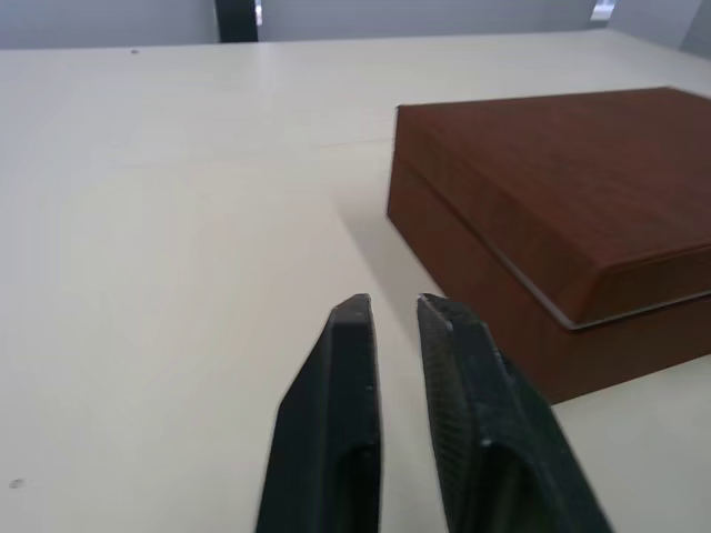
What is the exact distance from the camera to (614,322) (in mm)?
167

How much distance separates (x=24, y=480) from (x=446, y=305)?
173 mm

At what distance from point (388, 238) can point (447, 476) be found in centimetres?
22.7

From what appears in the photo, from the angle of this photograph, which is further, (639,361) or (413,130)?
(413,130)

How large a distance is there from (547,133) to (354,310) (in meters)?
0.197

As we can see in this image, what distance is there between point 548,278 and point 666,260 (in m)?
0.039

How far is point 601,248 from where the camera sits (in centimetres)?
15.1

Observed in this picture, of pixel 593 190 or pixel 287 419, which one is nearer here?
pixel 287 419

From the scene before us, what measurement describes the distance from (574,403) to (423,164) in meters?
0.142

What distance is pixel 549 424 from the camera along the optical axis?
62mm

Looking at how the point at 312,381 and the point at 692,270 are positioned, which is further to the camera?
the point at 692,270

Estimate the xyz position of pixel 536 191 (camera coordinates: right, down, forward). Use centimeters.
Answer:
(7.4, -3.1, 18.0)

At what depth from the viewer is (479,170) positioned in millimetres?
195

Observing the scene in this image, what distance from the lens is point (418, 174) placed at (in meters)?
0.253

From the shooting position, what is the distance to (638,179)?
193 millimetres

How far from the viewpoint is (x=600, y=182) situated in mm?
189

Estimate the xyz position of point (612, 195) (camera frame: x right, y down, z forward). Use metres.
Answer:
(0.106, -0.029, 0.179)

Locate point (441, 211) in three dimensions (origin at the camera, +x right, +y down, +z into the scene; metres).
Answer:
(0.046, -0.029, 0.234)

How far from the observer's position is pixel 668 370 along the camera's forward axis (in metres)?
0.214

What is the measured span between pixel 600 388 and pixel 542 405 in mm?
164

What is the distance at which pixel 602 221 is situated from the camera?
0.164 meters

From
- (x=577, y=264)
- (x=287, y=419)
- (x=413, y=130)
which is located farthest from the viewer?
(x=413, y=130)

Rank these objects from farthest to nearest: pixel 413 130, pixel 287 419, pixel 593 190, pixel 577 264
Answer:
pixel 413 130 > pixel 593 190 > pixel 577 264 > pixel 287 419
